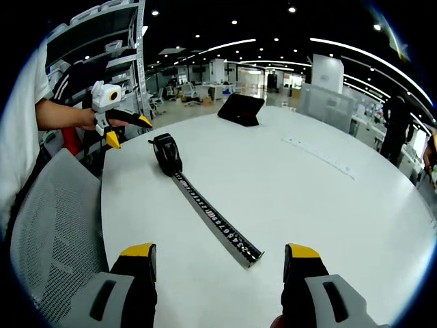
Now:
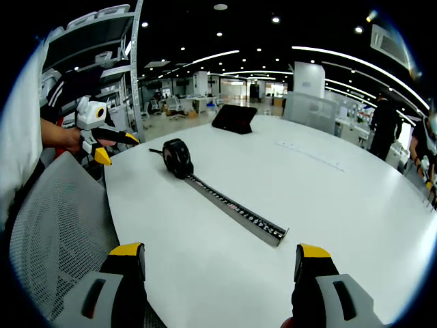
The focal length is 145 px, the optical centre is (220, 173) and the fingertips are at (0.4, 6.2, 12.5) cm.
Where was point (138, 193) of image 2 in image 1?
[128, 189]
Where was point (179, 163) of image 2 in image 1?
[166, 160]
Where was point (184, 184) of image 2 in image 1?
[171, 182]
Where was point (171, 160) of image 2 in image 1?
[159, 157]
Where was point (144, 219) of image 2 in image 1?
[127, 217]
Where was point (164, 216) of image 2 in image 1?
[144, 215]
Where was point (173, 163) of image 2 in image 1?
[160, 160]
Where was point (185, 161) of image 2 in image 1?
[172, 158]
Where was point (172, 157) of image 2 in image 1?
[159, 154]
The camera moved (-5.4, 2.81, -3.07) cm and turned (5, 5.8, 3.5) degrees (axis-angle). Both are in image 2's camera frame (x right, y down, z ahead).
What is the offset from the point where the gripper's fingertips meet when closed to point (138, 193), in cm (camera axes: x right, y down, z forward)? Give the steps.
In image 1: (128, 189)
Lens distortion: too large to triangulate
Estimated depth ≈ 29.1 cm
Right of the camera ≈ -18.8 cm
Down from the camera ≈ 4.6 cm
From the fingertips = (right, down, depth) - fingertips = (-18.8, 4.6, 29.1) - (0.4, 6.2, 12.5) = (-19.2, -1.6, 16.6) cm
Between the fingers? no
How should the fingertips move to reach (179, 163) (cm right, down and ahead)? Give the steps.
In image 1: (166, 160)
Lens distortion: small
Without the rotation = (166, 160) rotated by (-5, -5.8, -3.5) degrees = (148, 176)
Shift in x = 148 - 179 = -31 px
Pixels from centre = 148 - 220 = -72 px
Depth = (focal length × move right - pixels from centre × move ahead) / shift = (145 × (-5.4) - (-72) × (-3.07)) / (-31) = (-783 - 221.04) / (-31) = -1004.04 / (-31) = 32.4 cm
Right of the camera ≈ -9.5 cm
Down from the camera ≈ -2.3 cm
From the fingertips = (right, down, depth) - fingertips = (-9.5, -2.3, 32.4) - (0.4, 6.2, 12.5) = (-9.9, -8.5, 19.9) cm
Between the fingers? no
